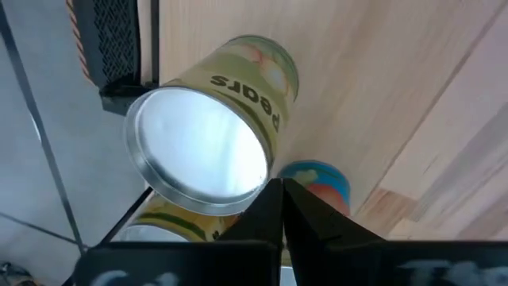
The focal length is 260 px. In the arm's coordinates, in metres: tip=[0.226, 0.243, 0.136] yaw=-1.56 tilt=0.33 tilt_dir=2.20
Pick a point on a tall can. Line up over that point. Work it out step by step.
Tall can: pixel (205, 123)
Spot straight below the gripper: (306, 105)
Gap right in the picture ≈ -0.035 m
Gap up in the picture ≈ 0.024 m (as if seen from straight overhead; perspective puts the point's pixel below the landing spot)
Picture right, in the arm's axes = (cos(yaw), sin(yaw)) = (cos(-1.56), sin(-1.56)) = (0.011, -1.000)
Picture up, in the arm's axes = (-sin(yaw), cos(yaw)) = (1.000, 0.011)
Move = gap right * picture right + gap up * picture up = -0.035 * (0.011, -1.000) + 0.024 * (1.000, 0.011) = (0.024, 0.035) m
Target = tip + move = (0.226, 0.243) + (0.024, 0.035) = (0.250, 0.278) m
Distance to move = sqrt(0.024^2 + 0.035^2) = 0.042 m
Lined up before moving (within 0.02 m)? 0.042 >= 0.02, so no
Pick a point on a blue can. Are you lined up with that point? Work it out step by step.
Blue can: pixel (318, 175)
Spot straight below the gripper: (306, 105)
Gap right in the picture ≈ 0.016 m
Gap up in the picture ≈ -0.053 m
Picture right, in the arm's axes = (cos(yaw), sin(yaw)) = (cos(-1.56), sin(-1.56)) = (0.011, -1.000)
Picture up, in the arm's axes = (-sin(yaw), cos(yaw)) = (1.000, 0.011)
Move = gap right * picture right + gap up * picture up = 0.016 * (0.011, -1.000) + (-0.053) * (1.000, 0.011) = (-0.053, -0.017) m
Target = tip + move = (0.226, 0.243) + (-0.053, -0.017) = (0.173, 0.226) m
Distance to move = sqrt((-0.053)^2 + (-0.017)^2) = 0.056 m
Lined up (within 0.02 m)? 0.056 >= 0.02, so no
